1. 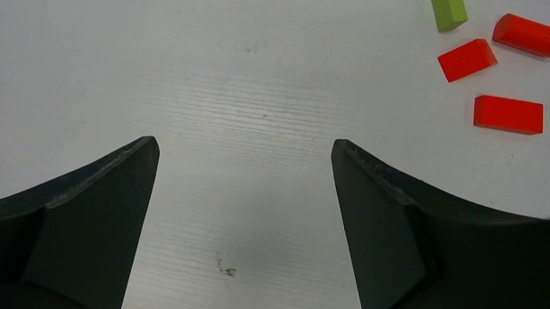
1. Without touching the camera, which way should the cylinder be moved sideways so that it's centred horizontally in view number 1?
left
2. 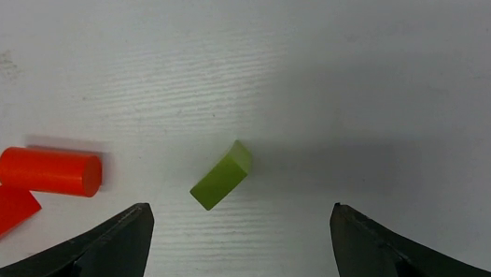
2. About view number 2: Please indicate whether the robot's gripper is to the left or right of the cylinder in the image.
right
